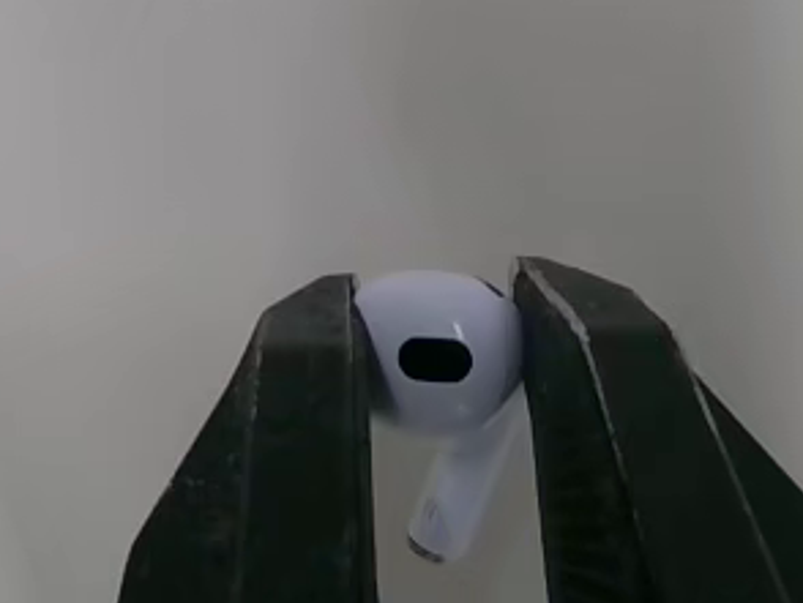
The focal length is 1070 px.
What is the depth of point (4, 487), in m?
0.115
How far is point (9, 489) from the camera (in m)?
0.115
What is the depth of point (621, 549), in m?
0.066
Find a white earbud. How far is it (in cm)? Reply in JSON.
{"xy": [443, 328], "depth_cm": 9.6}
